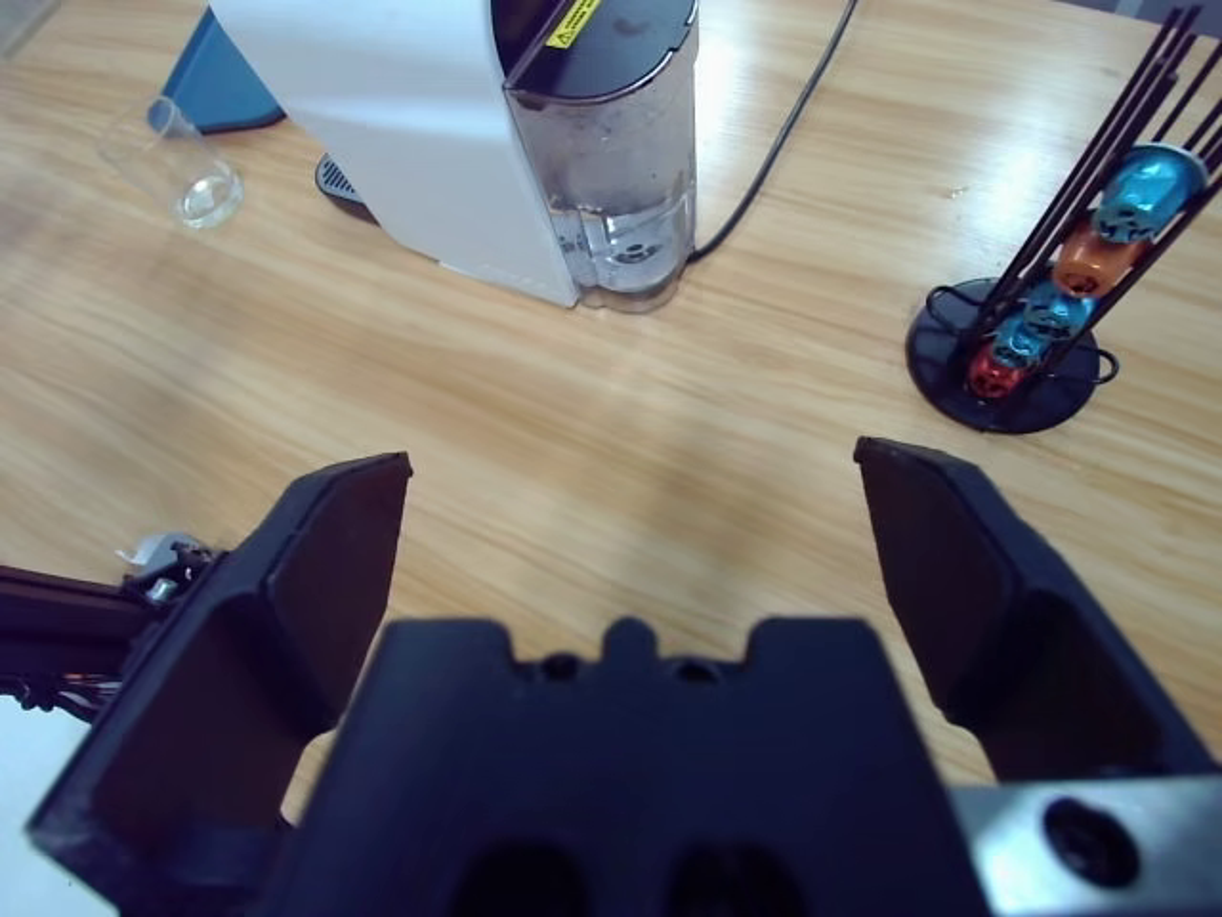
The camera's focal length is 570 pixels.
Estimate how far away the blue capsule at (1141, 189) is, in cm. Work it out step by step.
Actual size ~ 2.7 cm
Edge pixels: (1119, 168), (1171, 218)
Apparent size = sqrt((1171 - 1119)**2 + (218 - 168)**2) = 72 px
Depth = focal length * actual size / apparent size = 570 * 2.7 / 72 = 21.4 cm
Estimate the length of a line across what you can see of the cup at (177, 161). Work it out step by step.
Actual size ~ 6.6 cm
Edge pixels: (147, 192), (201, 138)
Apparent size = sqrt((201 - 147)**2 + (192 - 138)**2) = 76 px
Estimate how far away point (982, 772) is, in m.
0.28
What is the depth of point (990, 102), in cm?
43.0
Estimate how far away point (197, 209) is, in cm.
49.4
